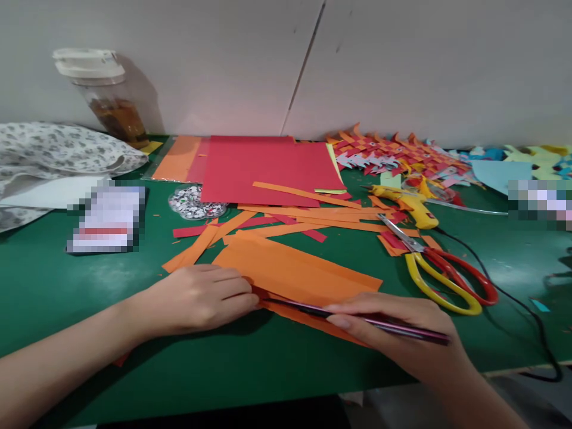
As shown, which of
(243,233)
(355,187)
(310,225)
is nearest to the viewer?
(243,233)

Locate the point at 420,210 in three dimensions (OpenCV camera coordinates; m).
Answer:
(0.235, -0.010, 0.391)

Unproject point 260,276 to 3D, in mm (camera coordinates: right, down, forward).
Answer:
(-31, 99, 222)

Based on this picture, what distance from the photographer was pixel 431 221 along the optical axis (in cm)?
37.3

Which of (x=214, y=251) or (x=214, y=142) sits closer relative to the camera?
(x=214, y=251)

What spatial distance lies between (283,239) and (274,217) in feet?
0.178

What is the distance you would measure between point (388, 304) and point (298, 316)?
0.300ft

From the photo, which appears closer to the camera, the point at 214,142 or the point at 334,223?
the point at 334,223

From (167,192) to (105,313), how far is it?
0.231 m

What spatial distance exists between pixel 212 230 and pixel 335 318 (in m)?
0.198

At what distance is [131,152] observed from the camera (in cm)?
29.3

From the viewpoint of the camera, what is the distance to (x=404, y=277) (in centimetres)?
29.9

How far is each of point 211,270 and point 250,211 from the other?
0.157m

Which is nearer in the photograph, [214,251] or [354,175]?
[214,251]

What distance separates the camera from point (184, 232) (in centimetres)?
25.0

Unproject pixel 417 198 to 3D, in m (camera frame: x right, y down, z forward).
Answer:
(0.242, -0.041, 0.410)

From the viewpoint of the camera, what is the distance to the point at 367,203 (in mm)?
396

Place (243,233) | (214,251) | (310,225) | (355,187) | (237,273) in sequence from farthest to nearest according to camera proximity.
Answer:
(355,187), (310,225), (243,233), (214,251), (237,273)

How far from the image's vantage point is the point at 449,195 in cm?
48.1

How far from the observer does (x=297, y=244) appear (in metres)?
0.285

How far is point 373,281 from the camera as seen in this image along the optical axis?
0.883 feet

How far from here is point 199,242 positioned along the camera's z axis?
0.246m

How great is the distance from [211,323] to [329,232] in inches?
9.23
